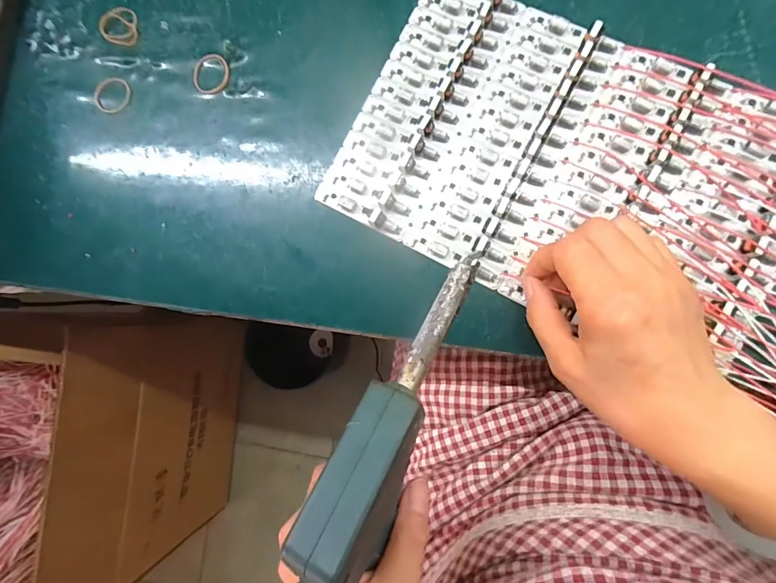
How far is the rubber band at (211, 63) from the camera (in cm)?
31.5
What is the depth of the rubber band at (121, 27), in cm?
32.9
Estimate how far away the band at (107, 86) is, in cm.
32.8
